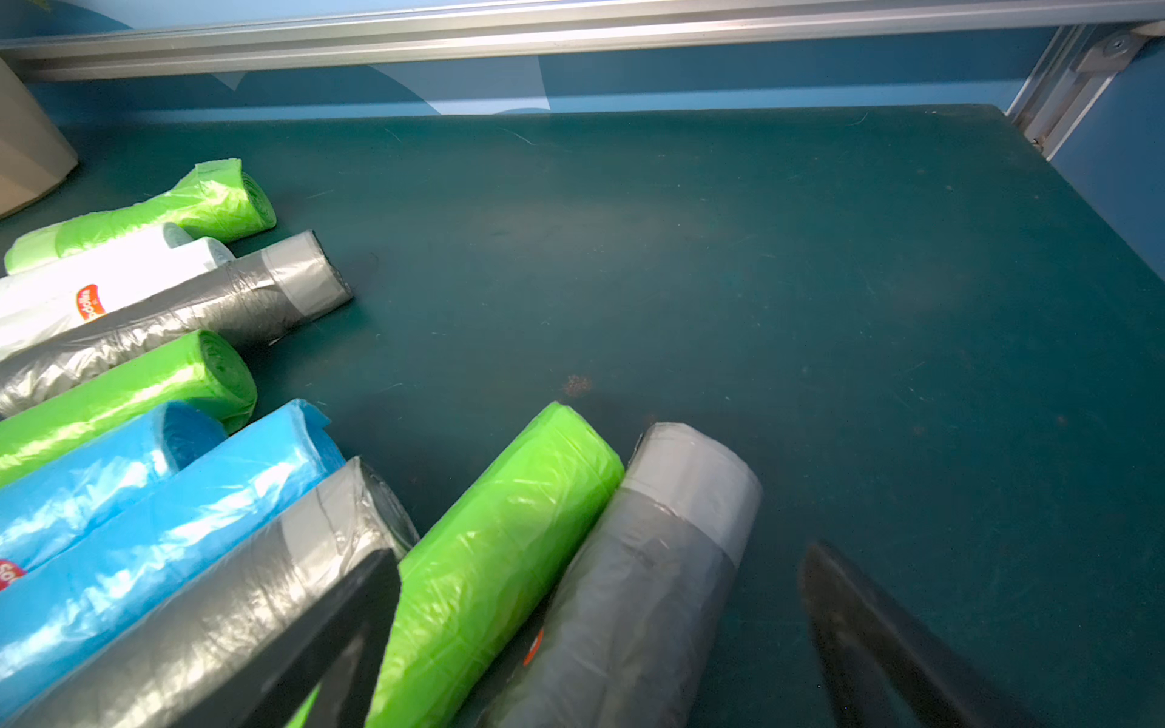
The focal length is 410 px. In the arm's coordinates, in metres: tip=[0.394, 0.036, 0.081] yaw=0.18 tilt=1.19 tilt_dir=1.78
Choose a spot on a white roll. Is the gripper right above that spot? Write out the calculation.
White roll: pixel (115, 286)
Where the gripper would land: (606, 612)
Error right in the picture ≈ -0.281 m
Error up in the picture ≈ 0.155 m
Picture right, in the arm's axes = (cos(yaw), sin(yaw)) = (cos(0.18), sin(0.18)) = (0.984, 0.179)
Picture up, in the arm's axes = (-sin(yaw), cos(yaw)) = (-0.179, 0.984)
Move = error right · picture right + error up · picture up = -0.281 · (0.984, 0.179) + 0.155 · (-0.179, 0.984) = (-0.304, 0.102) m
Target = tip + move = (0.394, 0.036) + (-0.304, 0.102) = (0.090, 0.138) m
Distance to move = √((-0.304)² + 0.102²) = 0.321 m
Lined up (within 0.02 m)? 0.321 ≥ 0.02, so no
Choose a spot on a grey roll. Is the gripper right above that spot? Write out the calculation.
Grey roll: pixel (281, 286)
Where the gripper would land: (606, 612)
Error right in the picture ≈ -0.181 m
Error up in the picture ≈ 0.154 m
Picture right, in the arm's axes = (cos(yaw), sin(yaw)) = (cos(0.18), sin(0.18)) = (0.984, 0.179)
Picture up, in the arm's axes = (-sin(yaw), cos(yaw)) = (-0.179, 0.984)
Move = error right · picture right + error up · picture up = -0.181 · (0.984, 0.179) + 0.154 · (-0.179, 0.984) = (-0.206, 0.119) m
Target = tip + move = (0.394, 0.036) + (-0.206, 0.119) = (0.188, 0.155) m
Distance to move = √((-0.206)² + 0.119²) = 0.238 m
Lined up (within 0.02 m)? 0.238 ≥ 0.02, so no
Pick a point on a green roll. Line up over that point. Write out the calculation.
Green roll: pixel (196, 372)
Where the gripper would land: (606, 612)
Error right in the picture ≈ -0.194 m
Error up in the picture ≈ 0.095 m
Picture right, in the arm's axes = (cos(yaw), sin(yaw)) = (cos(0.18), sin(0.18)) = (0.984, 0.179)
Picture up, in the arm's axes = (-sin(yaw), cos(yaw)) = (-0.179, 0.984)
Move = error right · picture right + error up · picture up = -0.194 · (0.984, 0.179) + 0.095 · (-0.179, 0.984) = (-0.208, 0.059) m
Target = tip + move = (0.394, 0.036) + (-0.208, 0.059) = (0.186, 0.095) m
Distance to move = √((-0.208)² + 0.059²) = 0.216 m
Lined up already (within 0.02 m)? 0.216 ≥ 0.02, so no
